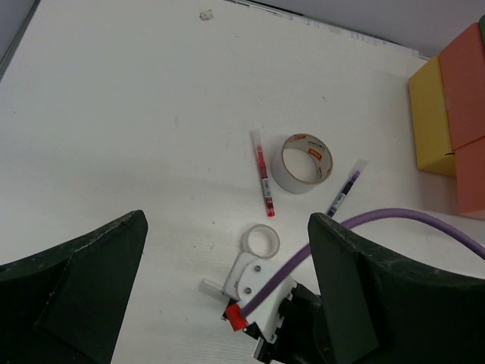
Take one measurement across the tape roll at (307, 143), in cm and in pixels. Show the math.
Real span ≈ 9.5 cm
Edges: (280, 185), (323, 142)
Span in the image = √((323 − 280)² + (185 − 142)²) = 61 px
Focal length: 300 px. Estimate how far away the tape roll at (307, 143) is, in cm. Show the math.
Depth = focal length × real span ÷ span in the image = 300 × 9.5 ÷ 61 = 46.7 cm
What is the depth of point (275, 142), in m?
0.49
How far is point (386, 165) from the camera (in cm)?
52.5
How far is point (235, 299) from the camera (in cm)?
24.7
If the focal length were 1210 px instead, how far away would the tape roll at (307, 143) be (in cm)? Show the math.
Depth = focal length × real span ÷ span in the image = 1210 × 9.5 ÷ 61 = 188.4 cm
